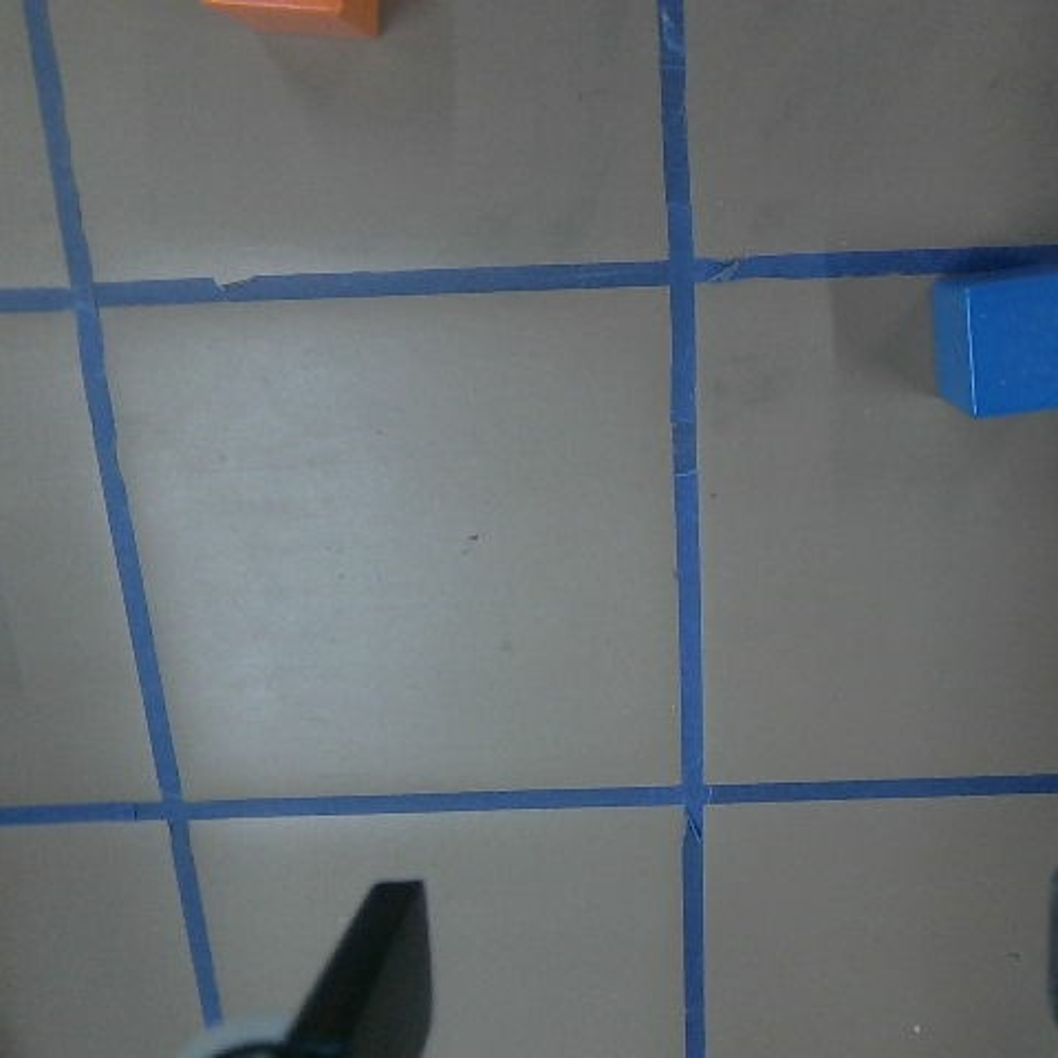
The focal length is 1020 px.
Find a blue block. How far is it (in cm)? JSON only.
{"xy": [1017, 331], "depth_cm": 37.3}
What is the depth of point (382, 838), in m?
0.488
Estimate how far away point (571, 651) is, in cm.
46.2
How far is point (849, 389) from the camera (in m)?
0.429
